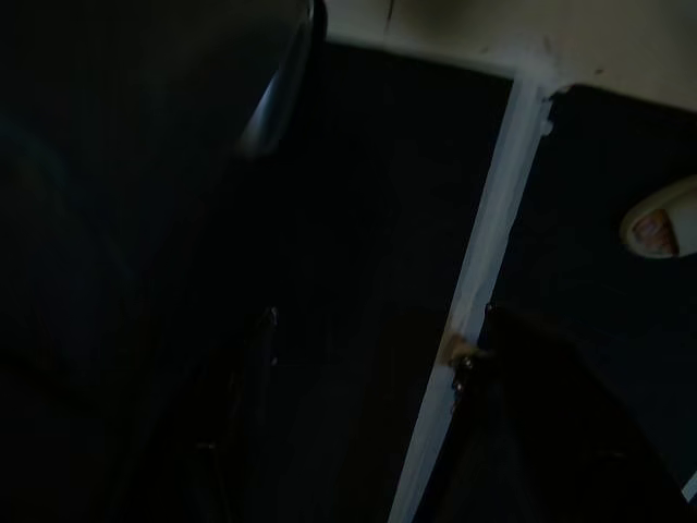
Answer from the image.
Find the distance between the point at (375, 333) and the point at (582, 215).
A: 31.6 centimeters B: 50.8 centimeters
A
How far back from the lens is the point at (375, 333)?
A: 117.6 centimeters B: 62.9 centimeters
B
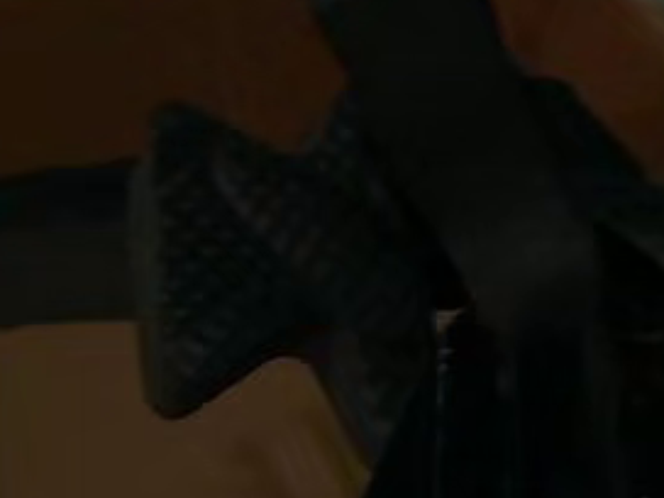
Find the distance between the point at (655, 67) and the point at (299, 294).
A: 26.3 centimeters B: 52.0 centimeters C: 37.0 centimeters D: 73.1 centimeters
A
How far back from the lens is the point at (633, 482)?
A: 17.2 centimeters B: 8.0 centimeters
B
